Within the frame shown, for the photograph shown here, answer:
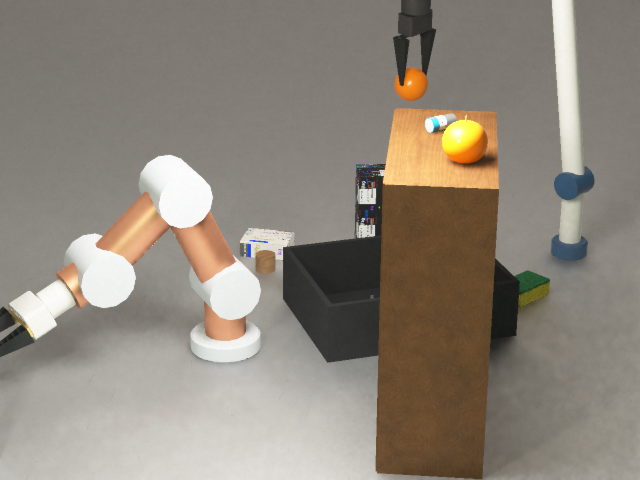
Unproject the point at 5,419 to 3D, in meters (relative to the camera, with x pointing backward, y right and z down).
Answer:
(-2.794, -0.567, 0.324)

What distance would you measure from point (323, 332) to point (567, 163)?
2.458 ft

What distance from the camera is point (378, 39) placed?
200.97 inches

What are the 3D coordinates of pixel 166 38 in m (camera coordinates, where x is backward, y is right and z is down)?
(-5.095, -0.505, -0.663)

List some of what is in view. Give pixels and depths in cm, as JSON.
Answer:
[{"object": "box", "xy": [265, 242], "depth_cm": 344.7}]

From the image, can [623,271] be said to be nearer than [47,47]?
Yes

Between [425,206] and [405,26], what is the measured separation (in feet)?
3.960

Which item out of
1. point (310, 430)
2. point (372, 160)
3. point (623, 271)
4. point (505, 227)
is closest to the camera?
point (310, 430)

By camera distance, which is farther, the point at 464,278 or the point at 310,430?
the point at 310,430

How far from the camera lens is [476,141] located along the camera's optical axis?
248.1cm

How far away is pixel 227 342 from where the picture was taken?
3.004m

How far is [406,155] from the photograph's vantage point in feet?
8.373

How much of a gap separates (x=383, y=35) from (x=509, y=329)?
222.1 cm

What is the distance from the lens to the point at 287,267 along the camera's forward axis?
10.517 feet

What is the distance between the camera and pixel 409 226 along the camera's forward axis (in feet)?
8.048

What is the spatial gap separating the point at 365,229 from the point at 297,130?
877mm

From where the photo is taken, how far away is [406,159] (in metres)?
2.535

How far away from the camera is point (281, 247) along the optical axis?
11.287ft
